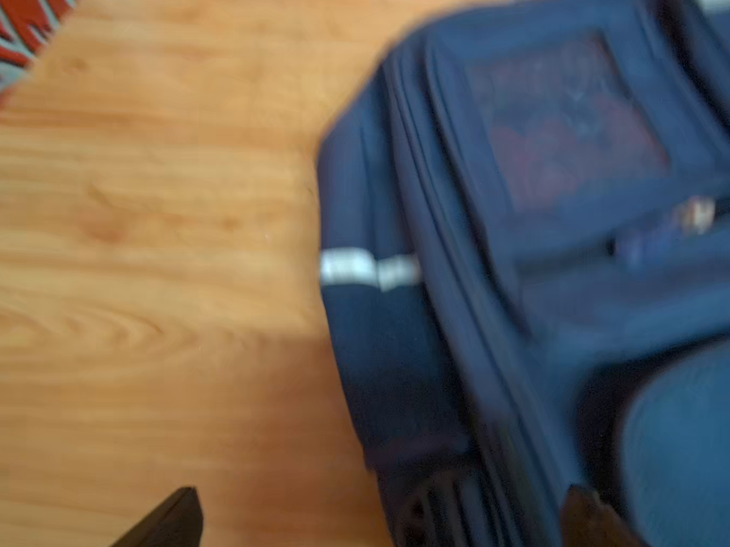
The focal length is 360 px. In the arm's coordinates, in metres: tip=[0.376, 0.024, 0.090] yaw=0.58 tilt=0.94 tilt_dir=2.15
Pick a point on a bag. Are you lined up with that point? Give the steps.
Bag: pixel (558, 169)
Going straight down, the gripper lands at: (373, 505)
Gap right in the image ≈ 0.091 m
Gap up in the image ≈ 0.137 m
Image right, in the arm's axes = (cos(yaw), sin(yaw)) = (cos(0.58), sin(0.58)) = (0.836, 0.548)
Image up, in the arm's axes = (-sin(yaw), cos(yaw)) = (-0.548, 0.836)
Move = gap right × image right + gap up × image up = 0.091 × (0.836, 0.548) + 0.137 × (-0.548, 0.836) = (0.001, 0.164) m
Goal = tip + move = (0.376, 0.024) + (0.001, 0.164) = (0.377, 0.188) m
Length of the move = √(0.001² + 0.164²) = 0.164 m
Lined up (within 0.02 m)? 0.164 ≥ 0.02, so no
